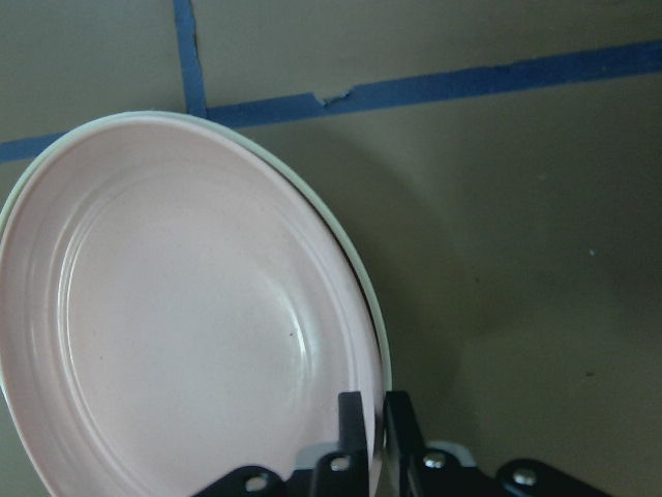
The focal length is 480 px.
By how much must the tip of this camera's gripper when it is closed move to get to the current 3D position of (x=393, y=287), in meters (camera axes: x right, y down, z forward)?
(0.012, -0.043, 0.034)

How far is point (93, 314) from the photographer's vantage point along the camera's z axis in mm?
229

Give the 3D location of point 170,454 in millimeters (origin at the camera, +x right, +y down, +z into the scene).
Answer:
(-76, 95, 224)

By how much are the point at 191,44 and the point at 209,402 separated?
156 mm

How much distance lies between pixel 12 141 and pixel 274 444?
19.9 cm

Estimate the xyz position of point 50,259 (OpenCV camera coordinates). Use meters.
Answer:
(-0.134, 0.004, 0.226)

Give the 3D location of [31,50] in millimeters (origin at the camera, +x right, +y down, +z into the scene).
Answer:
(-145, -96, 230)

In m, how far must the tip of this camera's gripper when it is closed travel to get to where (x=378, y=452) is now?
0.010

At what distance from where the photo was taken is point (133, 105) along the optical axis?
0.217m

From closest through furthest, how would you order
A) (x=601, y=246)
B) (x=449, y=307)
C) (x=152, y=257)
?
(x=601, y=246), (x=449, y=307), (x=152, y=257)

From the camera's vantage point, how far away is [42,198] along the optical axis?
210mm

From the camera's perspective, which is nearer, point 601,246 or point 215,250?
point 601,246

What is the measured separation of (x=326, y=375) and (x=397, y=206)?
7.2 cm

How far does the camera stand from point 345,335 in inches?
7.20

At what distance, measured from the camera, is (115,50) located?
21.5cm

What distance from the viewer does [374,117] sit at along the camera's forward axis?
18.5 cm

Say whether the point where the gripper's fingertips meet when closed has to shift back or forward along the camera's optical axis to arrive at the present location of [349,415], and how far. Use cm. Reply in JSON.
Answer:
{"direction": "back", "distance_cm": 2.0}

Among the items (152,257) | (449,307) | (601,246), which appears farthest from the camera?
(152,257)

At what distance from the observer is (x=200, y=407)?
0.217 meters

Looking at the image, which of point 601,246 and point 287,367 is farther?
point 287,367

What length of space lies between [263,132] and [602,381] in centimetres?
16.3

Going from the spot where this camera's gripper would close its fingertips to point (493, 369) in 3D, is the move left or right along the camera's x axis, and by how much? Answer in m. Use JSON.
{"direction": "right", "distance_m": 0.050}

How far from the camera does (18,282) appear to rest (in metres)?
0.227

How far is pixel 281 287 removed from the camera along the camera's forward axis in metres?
0.193

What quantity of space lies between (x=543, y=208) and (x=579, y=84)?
4.3 cm

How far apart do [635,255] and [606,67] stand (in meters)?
0.064

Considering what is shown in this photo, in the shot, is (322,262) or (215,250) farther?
(215,250)
